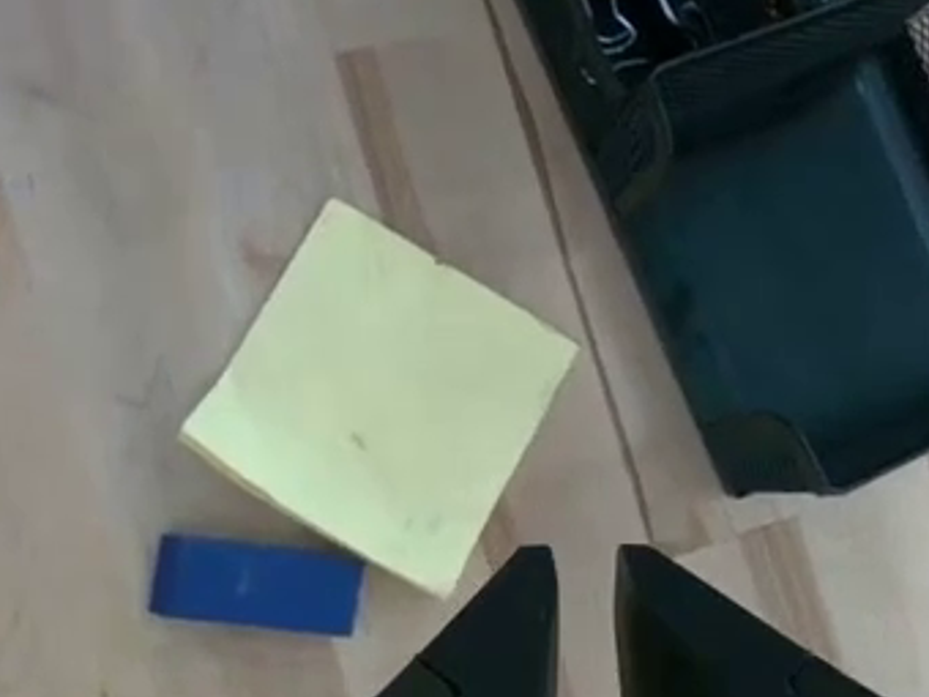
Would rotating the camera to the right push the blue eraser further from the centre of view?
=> Yes.
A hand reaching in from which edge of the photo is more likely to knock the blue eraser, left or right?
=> Left.
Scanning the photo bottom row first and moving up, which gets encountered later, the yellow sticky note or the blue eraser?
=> The yellow sticky note.
